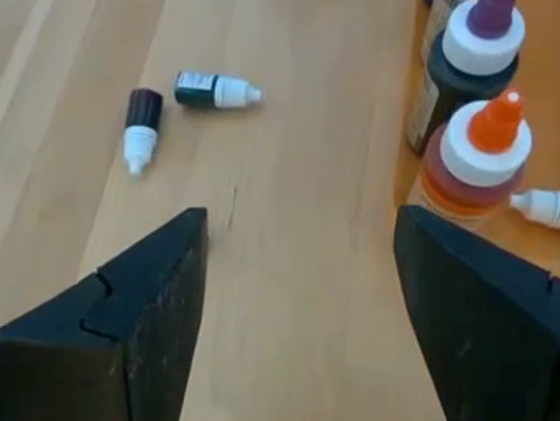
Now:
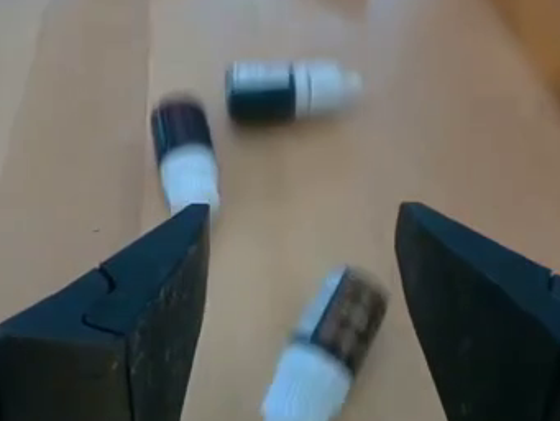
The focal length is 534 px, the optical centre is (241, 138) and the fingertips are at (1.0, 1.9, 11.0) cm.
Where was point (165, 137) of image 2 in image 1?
[133, 113]
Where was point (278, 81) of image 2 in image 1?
[205, 86]
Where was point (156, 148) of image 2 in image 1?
[127, 119]
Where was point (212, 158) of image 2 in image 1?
[155, 133]
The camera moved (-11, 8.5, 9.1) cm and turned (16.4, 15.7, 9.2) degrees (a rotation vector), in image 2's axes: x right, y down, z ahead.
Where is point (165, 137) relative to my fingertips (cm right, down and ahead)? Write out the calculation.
Same point in image 1: (133, 113)
Lens distortion: small
With the camera's turn undone = (133, 113) rotated by (-16.4, -15.7, -9.2) degrees = (-30, 308)
Shift in x = -30 - 165 = -195 px
Pixels from centre = -30 - 241 = -271 px
Depth = (focal length * move right - pixels from centre * move ahead) / shift = (534 * (-11) - (-271) * 9.1) / (-195) = (-5874 - (-2466.1)) / (-195) = -3407.9 / (-195) = 17.5 cm
Right of the camera = (x - centre x) * depth / focal length = (165 - 241) * 17.5 / 534 = -2.5 cm
Down from the camera = (y - centre y) * depth / focal length = (137 - 138) * 17.5 / 534 = 0.0 cm
From the fingertips = (right, down, depth) - fingertips = (-2.5, 0.0, 17.5) - (1.0, 1.9, 11.0) = (-3.5, -1.9, 6.5) cm
Is that point where the fingertips would close? no
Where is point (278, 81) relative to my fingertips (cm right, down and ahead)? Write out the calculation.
Same point in image 1: (205, 86)
Lens distortion: small
With the camera's turn undone = (205, 86) rotated by (-16.4, -15.7, -9.2) degrees = (53, 262)
Shift in x = 53 - 278 = -225 px
Pixels from centre = 53 - 241 = -188 px
Depth = (focal length * move right - pixels from centre * move ahead) / shift = (534 * (-11) - (-188) * 9.1) / (-225) = (-5874 - (-1710.8)) / (-225) = -4163.2 / (-225) = 18.5 cm
Right of the camera = (x - centre x) * depth / focal length = (278 - 241) * 18.5 / 534 = 1.3 cm
Down from the camera = (y - centre y) * depth / focal length = (81 - 138) * 18.5 / 534 = -2.0 cm
From the fingertips = (right, down, depth) - fingertips = (1.3, -2.0, 18.5) - (1.0, 1.9, 11.0) = (0.3, -3.9, 7.5) cm
Is that point where the fingertips would close? no
